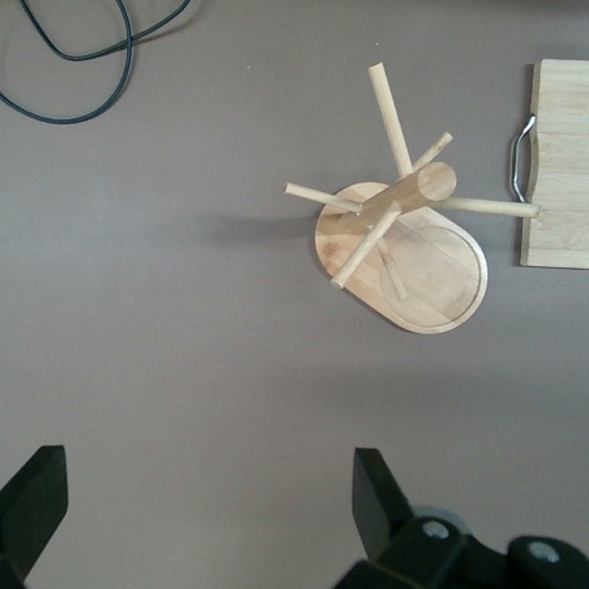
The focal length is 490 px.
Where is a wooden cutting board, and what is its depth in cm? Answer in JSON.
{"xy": [583, 175], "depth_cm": 56.4}
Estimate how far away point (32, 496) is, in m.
0.127
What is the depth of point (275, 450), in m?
0.606
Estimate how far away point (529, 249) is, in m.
0.570
